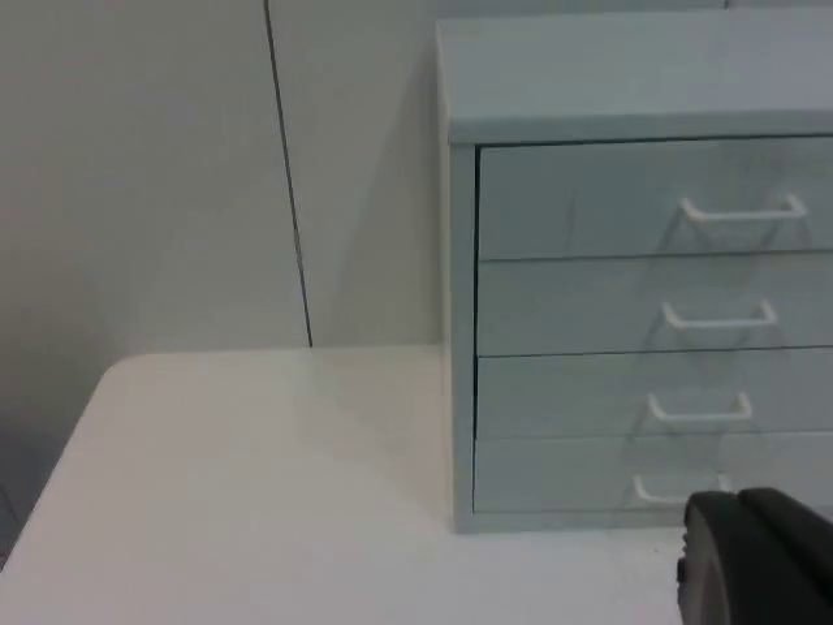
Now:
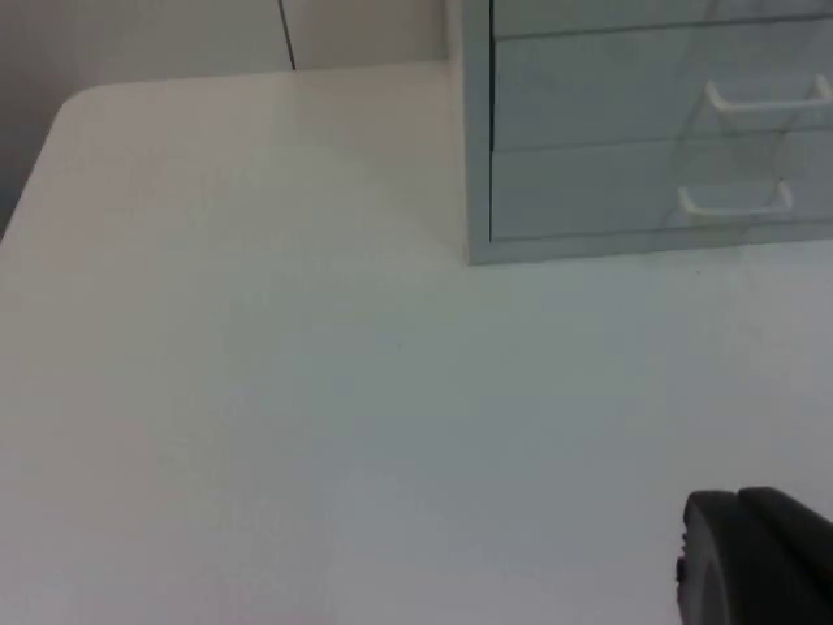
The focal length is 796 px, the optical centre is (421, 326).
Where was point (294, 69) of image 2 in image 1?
[311, 346]
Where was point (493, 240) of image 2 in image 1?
[476, 511]
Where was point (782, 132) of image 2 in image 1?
[716, 434]
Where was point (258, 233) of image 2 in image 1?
[267, 495]
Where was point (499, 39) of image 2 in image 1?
[479, 356]
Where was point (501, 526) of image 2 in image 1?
out of view
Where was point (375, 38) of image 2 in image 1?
[380, 324]
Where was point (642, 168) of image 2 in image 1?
[601, 457]
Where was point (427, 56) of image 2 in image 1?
[423, 340]
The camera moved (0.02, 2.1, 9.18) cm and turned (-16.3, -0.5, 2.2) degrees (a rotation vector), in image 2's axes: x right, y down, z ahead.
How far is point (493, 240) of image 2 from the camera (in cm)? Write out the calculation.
Same point in image 1: (476, 511)
Lens distortion: small
With the camera's turn undone = (476, 511) rotated by (16.3, 0.5, -2.2) degrees = (484, 279)
Disparity in y = 279 - 240 = 39 px
Pixels from centre = 279 - 326 = -47 px
Depth = (focal length * move down - pixels from centre * move ahead) / disparity = (796 * 2.1 - (-47) * 9.18) / 39 = (1671.6 - (-431.46)) / 39 = 2103.06 / 39 = 53.9 cm
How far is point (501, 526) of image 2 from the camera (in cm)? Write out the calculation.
Same point in image 1: out of view, so can't triangulate
Depth by eye ~ 43.1 cm
